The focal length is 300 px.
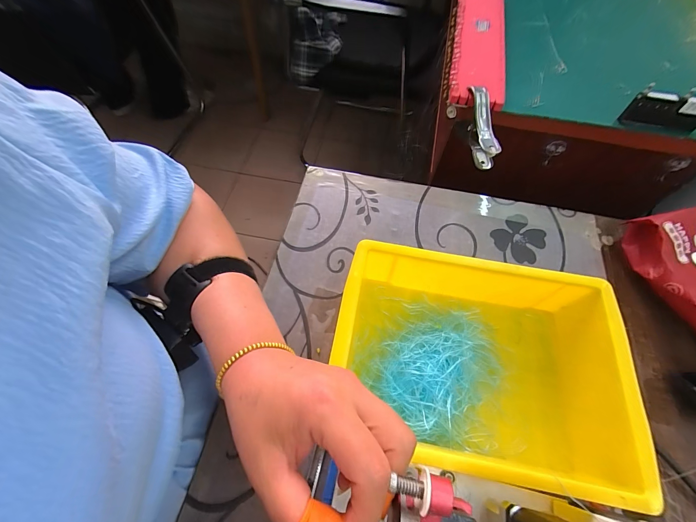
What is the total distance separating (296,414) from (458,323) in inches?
7.91

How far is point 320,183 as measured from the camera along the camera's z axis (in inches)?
16.95

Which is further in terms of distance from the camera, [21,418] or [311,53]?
[311,53]

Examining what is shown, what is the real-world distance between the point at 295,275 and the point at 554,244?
33.5 cm

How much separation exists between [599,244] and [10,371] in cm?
55.1

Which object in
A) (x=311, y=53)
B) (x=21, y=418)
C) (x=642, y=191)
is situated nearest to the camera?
(x=21, y=418)

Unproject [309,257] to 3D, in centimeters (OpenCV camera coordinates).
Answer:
(-4.9, -0.5, 37.7)

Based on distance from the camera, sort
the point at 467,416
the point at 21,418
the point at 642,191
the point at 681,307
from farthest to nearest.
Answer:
1. the point at 642,191
2. the point at 681,307
3. the point at 467,416
4. the point at 21,418

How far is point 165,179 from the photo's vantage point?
28.8 centimetres

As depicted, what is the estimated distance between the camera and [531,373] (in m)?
0.314

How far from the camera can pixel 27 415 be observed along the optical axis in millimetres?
137

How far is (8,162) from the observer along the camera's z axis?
0.143 metres

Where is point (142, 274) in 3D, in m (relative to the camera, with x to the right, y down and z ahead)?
(-0.184, 0.012, 0.268)

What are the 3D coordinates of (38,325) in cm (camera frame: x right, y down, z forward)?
(-14.6, 3.1, 14.2)

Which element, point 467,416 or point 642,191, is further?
point 642,191

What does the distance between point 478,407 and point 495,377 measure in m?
0.037

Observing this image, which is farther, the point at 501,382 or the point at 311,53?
the point at 311,53

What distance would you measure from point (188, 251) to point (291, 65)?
3.279ft

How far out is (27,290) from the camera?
0.470ft

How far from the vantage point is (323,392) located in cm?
16.9

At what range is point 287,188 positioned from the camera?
1428mm

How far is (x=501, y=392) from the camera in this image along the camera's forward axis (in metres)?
0.300
